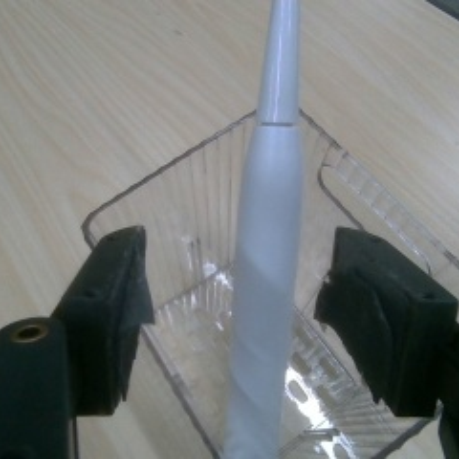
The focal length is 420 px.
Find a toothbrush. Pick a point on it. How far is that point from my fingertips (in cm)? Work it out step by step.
Where the fingertips would meet: pixel (232, 261), depth ≈ 11.2 cm
Toothbrush: pixel (270, 215), depth ≈ 14.3 cm
Forward = object depth - fingertip depth = 14.3 - 11.2 = 3.1 cm
Right of the fingertips ≈ 1.6 cm
Down from the fingertips ≈ -1.4 cm
Straight-line distance = √(forward² + right² + down²) = √(3.1² + 1.6² + (-1.4)²) = 3.8 cm
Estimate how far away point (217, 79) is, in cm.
32.6
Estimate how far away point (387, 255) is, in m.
0.088
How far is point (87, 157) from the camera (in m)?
0.289
